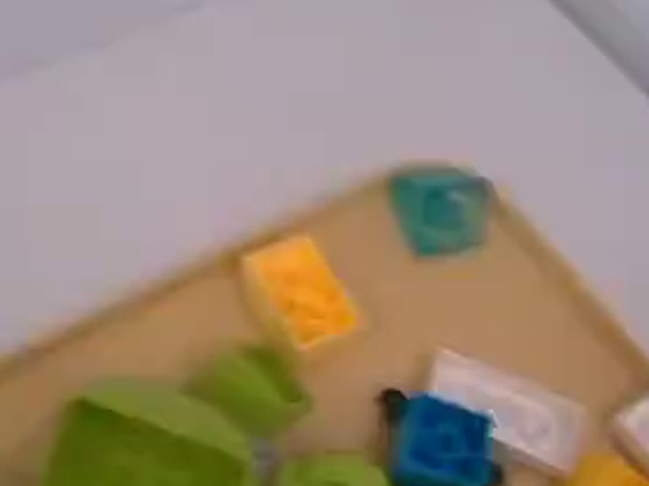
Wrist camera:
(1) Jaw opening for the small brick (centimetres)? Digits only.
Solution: 3.7
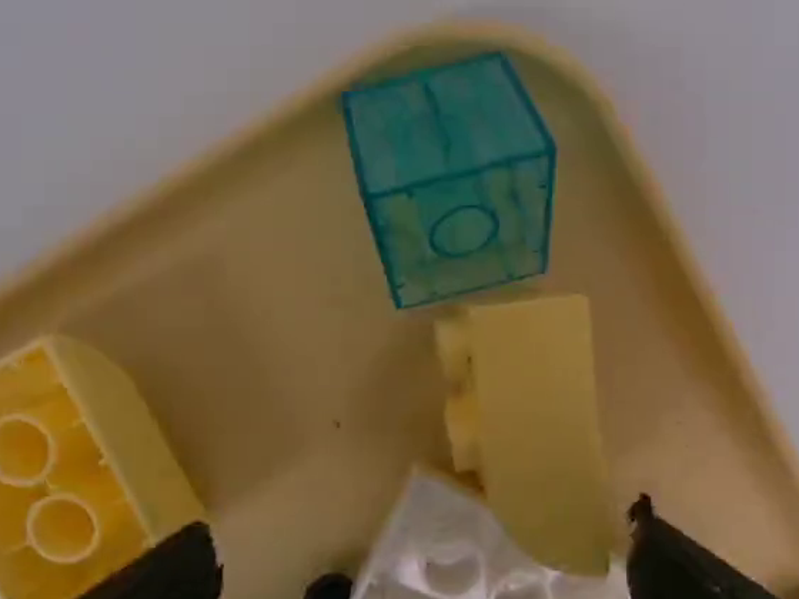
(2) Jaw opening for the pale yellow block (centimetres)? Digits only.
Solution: 2.6
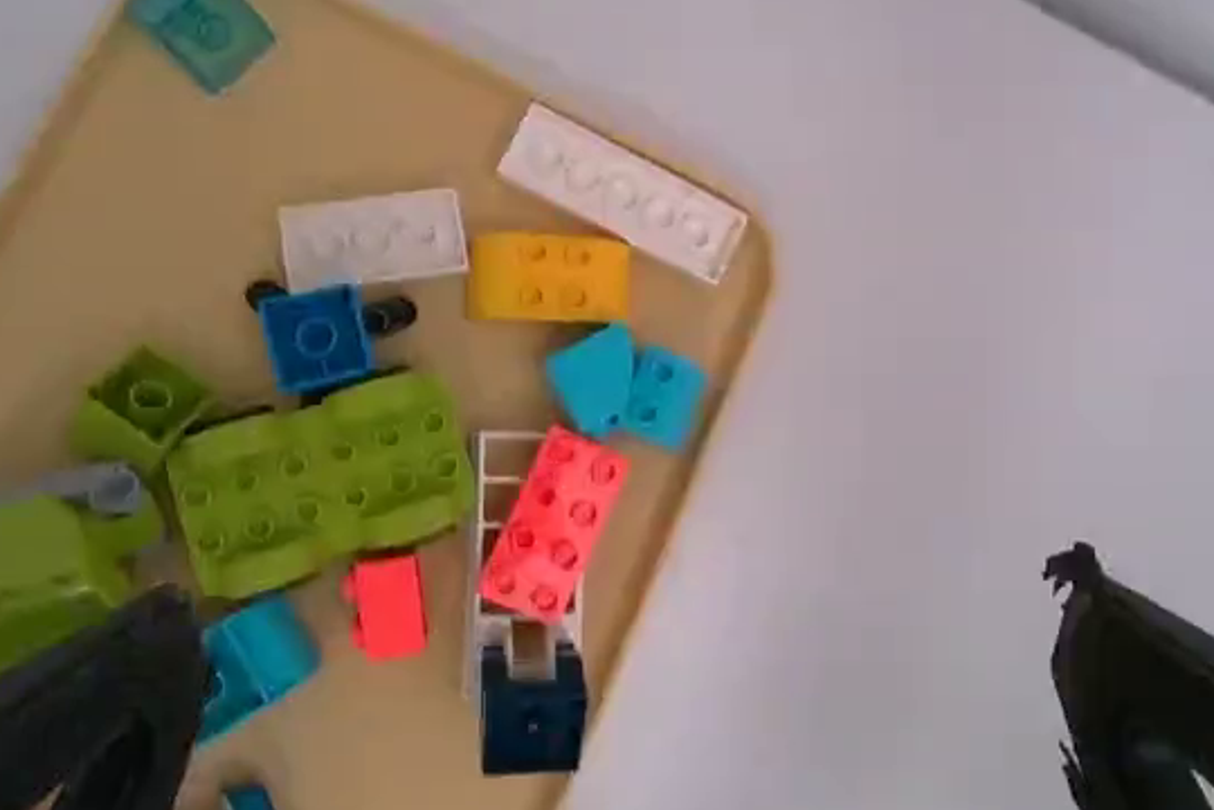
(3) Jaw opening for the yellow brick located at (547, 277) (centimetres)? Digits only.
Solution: 3.3
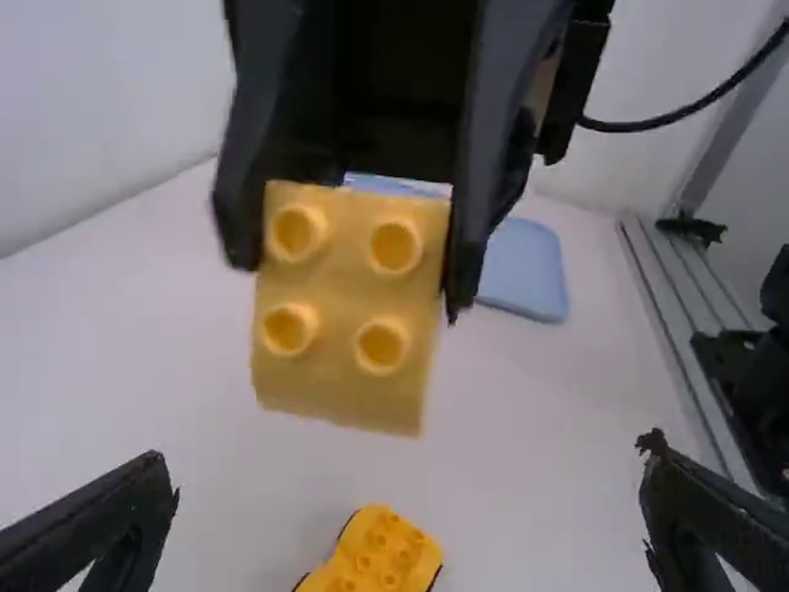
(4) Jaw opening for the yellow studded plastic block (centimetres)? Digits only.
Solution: 3.0
